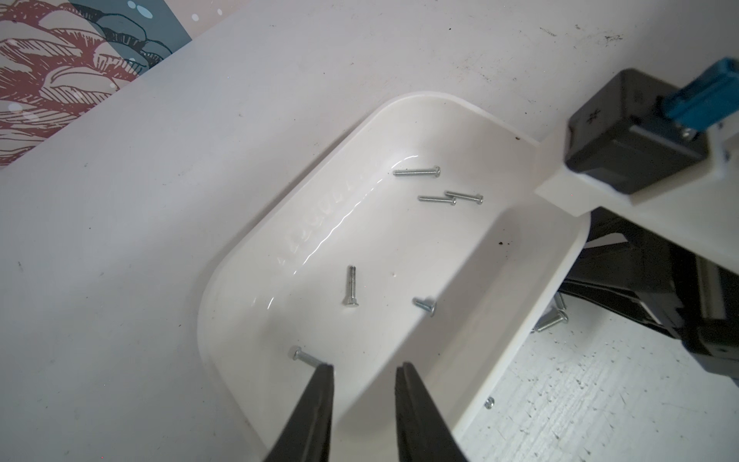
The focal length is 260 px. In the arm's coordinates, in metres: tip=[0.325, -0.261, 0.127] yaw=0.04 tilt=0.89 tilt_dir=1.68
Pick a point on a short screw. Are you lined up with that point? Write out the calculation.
Short screw: at (450, 201)
Where the gripper would land if lowered straight down: (379, 360)
Offset right in the picture ≈ 0.069 m
Offset up in the picture ≈ 0.125 m
Picture right, in the arm's axes = (cos(yaw), sin(yaw)) = (cos(0.04), sin(0.04)) = (0.999, 0.040)
Picture up, in the arm's axes = (-sin(yaw), cos(yaw)) = (-0.040, 0.999)
Move = offset right × picture right + offset up × picture up = 0.069 × (0.999, 0.040) + 0.125 × (-0.040, 0.999) = (0.064, 0.128) m
Target = tip + move = (0.325, -0.261) + (0.064, 0.128) = (0.389, -0.133) m
Length of the move = √(0.064² + 0.128²) = 0.143 m
Lined up (within 0.02 m)? 0.143 ≥ 0.02, so no
